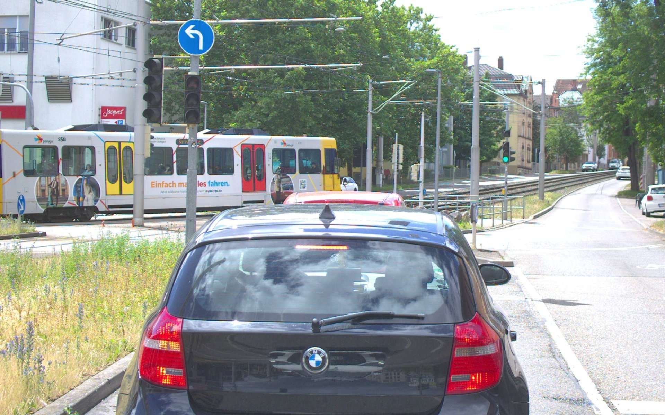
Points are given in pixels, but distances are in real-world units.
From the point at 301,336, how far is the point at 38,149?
39.7 meters

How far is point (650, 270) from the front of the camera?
71.6 feet

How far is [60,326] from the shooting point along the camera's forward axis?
10686 mm

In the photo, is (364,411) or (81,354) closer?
(364,411)

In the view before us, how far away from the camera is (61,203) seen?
43.3 m

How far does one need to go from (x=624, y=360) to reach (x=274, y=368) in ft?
23.0

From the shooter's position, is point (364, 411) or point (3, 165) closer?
point (364, 411)

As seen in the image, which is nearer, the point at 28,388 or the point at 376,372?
the point at 376,372

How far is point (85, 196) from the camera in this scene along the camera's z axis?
4411 centimetres

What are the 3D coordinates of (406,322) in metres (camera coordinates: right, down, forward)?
(0.29, 0.46, 4.56)

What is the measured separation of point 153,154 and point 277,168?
476 inches

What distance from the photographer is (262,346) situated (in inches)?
184

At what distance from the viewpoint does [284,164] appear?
52.2 m

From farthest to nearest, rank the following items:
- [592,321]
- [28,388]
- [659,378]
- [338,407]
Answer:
[592,321] → [659,378] → [28,388] → [338,407]

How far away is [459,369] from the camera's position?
4.41 metres

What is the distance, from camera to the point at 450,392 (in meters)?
4.42

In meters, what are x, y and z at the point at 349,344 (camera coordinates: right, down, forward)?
(0.07, 0.52, 4.39)

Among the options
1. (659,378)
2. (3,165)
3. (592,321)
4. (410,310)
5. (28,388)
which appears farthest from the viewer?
(3,165)

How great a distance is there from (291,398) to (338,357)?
0.24m

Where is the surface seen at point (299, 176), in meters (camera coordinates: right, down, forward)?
(-1.39, -1.19, 52.82)

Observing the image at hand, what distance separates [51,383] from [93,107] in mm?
62461

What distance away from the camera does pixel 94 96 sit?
6875 centimetres

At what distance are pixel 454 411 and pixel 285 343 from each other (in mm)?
669
